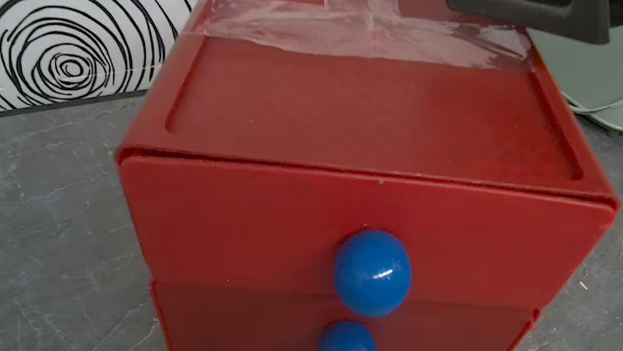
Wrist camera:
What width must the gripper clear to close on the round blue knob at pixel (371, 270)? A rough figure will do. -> 1 in
